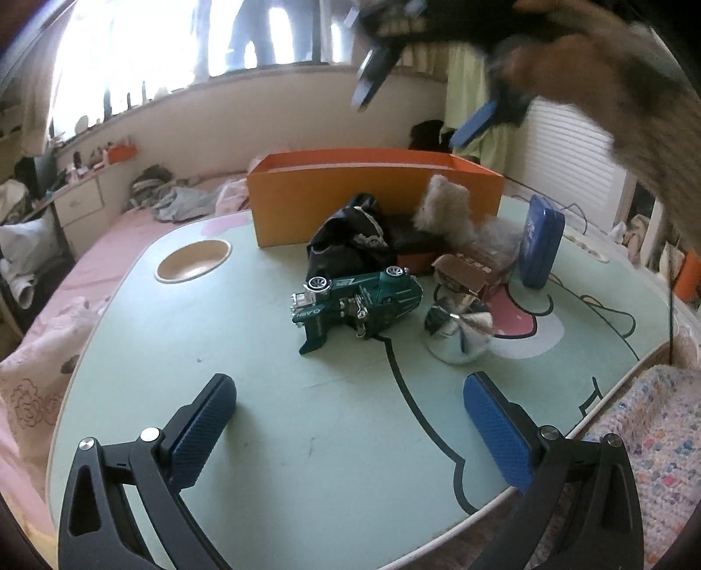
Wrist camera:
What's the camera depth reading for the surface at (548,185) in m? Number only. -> 0.741
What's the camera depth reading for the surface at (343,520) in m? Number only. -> 0.069
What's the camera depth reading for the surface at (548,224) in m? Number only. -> 0.140
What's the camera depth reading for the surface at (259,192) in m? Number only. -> 0.193
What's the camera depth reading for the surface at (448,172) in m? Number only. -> 0.199
